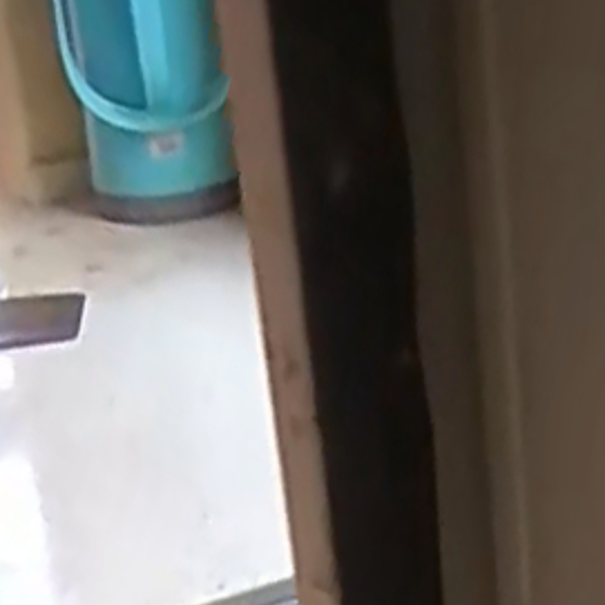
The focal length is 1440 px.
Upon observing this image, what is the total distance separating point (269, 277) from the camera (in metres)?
0.106

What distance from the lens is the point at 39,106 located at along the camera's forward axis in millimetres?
1475

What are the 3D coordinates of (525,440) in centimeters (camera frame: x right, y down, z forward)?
(1.9, 1.2, 12.1)

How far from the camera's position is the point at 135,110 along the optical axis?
4.524 feet

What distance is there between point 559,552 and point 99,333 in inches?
45.21

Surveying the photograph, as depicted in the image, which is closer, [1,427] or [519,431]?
[519,431]

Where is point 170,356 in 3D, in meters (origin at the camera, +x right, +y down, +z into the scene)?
(-0.110, 0.045, 1.211)

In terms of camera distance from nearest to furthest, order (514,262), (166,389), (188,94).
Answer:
(514,262) < (166,389) < (188,94)

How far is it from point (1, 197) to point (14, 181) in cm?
6.0

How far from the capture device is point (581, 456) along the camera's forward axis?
0.118m

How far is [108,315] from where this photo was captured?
4.165 feet

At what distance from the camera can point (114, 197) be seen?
57.09 inches

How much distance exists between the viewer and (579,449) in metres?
0.117

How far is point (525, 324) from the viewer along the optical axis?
0.113 m

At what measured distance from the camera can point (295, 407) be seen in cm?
11.1

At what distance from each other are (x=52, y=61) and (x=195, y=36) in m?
0.196

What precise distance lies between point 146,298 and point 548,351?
1.155 m

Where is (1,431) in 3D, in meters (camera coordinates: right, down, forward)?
(-0.292, 0.126, 1.417)

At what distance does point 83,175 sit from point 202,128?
0.588 ft

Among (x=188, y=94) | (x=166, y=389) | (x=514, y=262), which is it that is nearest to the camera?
(x=514, y=262)

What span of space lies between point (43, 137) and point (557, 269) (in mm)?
1424

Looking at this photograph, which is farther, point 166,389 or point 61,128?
point 61,128
